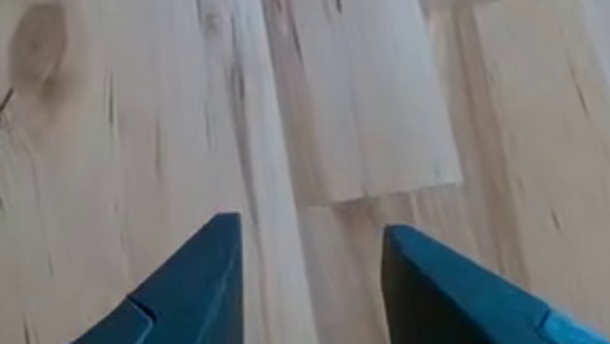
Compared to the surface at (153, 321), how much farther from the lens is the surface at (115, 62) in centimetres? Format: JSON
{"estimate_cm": 11.9}
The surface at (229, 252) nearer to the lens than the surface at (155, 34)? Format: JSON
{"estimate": true}
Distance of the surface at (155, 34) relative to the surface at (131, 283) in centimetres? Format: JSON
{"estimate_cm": 7.0}
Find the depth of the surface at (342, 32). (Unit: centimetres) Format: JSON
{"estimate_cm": 19.2}
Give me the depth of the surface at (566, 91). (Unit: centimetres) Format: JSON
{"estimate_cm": 18.7}
